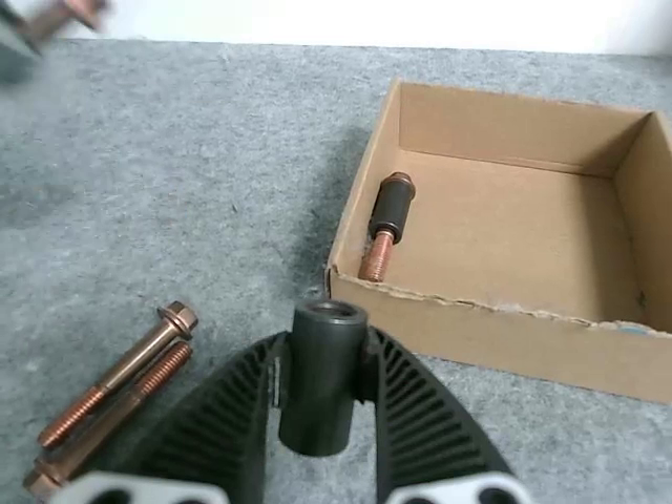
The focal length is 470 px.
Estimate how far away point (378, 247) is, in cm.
24.1
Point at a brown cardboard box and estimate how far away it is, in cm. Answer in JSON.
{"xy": [494, 331], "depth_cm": 18.5}
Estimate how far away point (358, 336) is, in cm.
10.9
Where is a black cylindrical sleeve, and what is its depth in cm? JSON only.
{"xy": [320, 394], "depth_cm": 10.9}
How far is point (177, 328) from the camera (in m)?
0.210
